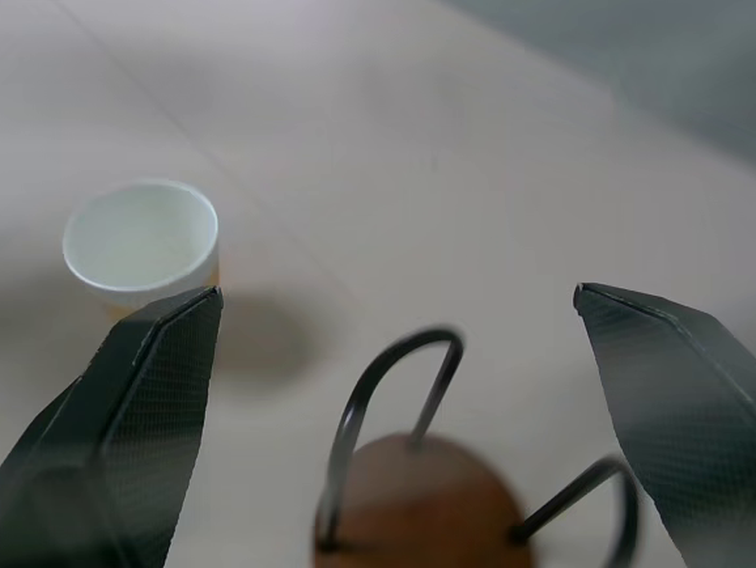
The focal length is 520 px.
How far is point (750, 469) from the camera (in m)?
0.061
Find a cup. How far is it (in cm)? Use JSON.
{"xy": [140, 244], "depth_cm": 26.3}
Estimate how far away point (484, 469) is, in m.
0.251
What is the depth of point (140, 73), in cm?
48.9
